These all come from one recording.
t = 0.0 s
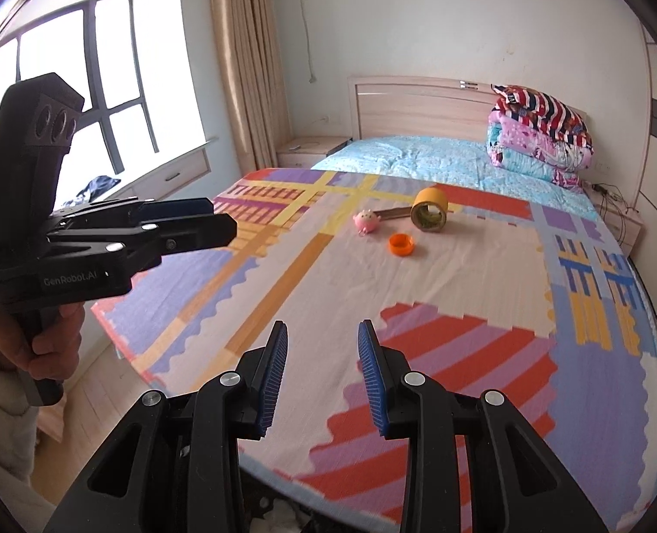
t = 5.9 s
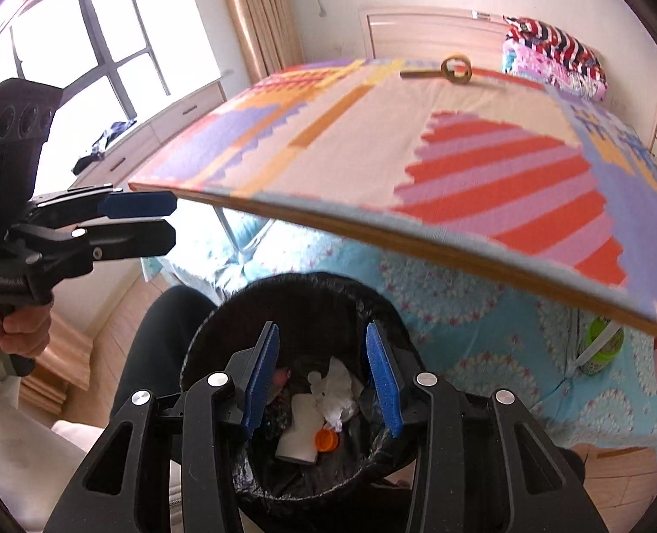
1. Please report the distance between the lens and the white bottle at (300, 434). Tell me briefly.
About 0.29 m.
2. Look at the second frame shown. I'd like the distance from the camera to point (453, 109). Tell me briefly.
0.24 m or so.
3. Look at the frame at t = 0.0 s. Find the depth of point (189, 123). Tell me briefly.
Roughly 1.46 m from the viewpoint.
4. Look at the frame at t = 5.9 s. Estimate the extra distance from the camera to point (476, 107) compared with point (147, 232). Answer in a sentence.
It's 0.14 m deeper.
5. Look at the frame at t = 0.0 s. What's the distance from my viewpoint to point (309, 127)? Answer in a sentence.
The camera is 2.09 m from point (309, 127).
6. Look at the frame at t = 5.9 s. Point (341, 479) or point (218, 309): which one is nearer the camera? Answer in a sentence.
Point (341, 479) is closer to the camera.
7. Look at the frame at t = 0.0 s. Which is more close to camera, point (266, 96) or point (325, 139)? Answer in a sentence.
Point (266, 96) is nearer.
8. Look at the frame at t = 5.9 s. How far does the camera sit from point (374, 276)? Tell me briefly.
Roughly 0.44 m from the viewpoint.
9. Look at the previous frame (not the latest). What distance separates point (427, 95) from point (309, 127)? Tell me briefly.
About 1.05 m apart.
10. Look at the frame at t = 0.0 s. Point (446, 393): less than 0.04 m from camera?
No.
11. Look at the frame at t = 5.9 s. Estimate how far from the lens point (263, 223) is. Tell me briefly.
0.61 m, roughly.
